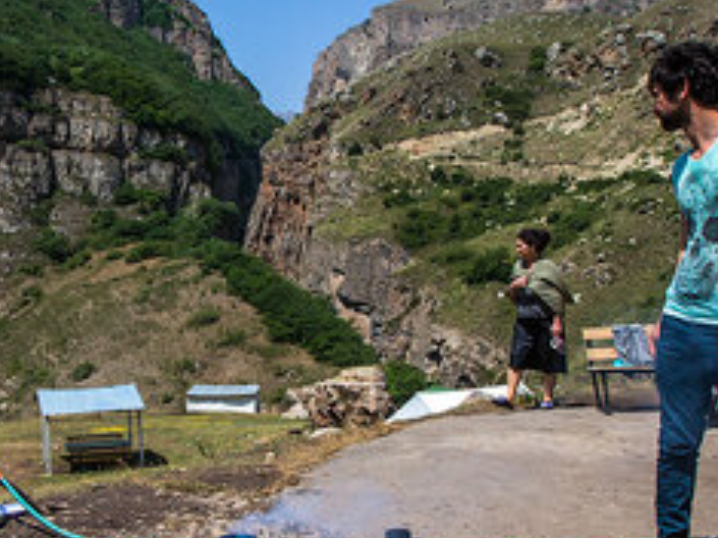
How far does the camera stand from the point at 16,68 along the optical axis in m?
66.3

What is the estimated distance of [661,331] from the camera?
521cm

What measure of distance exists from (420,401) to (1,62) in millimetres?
60328

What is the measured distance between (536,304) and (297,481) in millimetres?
3396

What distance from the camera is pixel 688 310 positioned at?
504 cm

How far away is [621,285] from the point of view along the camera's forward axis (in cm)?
2959

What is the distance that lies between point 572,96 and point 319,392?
39103mm

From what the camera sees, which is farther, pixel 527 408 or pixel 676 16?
pixel 676 16

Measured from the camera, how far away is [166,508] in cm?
862

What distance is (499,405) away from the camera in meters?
11.9

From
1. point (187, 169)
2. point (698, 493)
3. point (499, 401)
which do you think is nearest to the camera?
point (698, 493)

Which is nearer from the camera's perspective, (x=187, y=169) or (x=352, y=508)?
(x=352, y=508)

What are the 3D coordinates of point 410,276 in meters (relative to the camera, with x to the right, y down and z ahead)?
(2.07, 0.39, 42.50)

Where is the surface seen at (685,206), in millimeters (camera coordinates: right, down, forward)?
(1586, -296, 5153)

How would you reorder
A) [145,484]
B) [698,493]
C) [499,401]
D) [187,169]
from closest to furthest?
[698,493]
[145,484]
[499,401]
[187,169]

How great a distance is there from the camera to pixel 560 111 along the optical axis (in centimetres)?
5231

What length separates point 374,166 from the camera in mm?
52826

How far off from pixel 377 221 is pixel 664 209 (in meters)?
17.9

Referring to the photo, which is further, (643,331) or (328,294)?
(328,294)

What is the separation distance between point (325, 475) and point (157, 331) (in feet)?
121

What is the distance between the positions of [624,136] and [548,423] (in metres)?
36.4

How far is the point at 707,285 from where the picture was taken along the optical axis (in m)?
4.98

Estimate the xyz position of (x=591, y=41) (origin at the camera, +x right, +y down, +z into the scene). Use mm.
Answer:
(12431, -12444, 57155)
